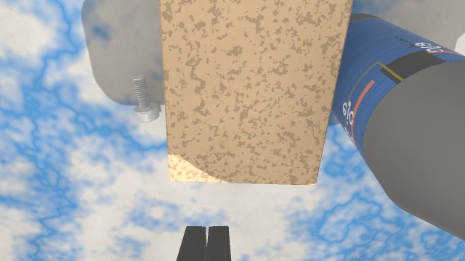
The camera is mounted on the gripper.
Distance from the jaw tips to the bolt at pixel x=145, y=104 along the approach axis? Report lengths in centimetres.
12.1 cm.
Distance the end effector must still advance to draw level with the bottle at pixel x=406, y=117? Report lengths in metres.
0.017 m.
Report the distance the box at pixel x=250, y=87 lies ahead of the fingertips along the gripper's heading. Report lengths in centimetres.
6.7 cm.
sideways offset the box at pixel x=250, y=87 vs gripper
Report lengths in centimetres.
1.5 cm right.
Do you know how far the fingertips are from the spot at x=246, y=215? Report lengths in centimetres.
17.5 cm.
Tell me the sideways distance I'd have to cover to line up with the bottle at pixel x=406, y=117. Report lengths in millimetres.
61 mm right.
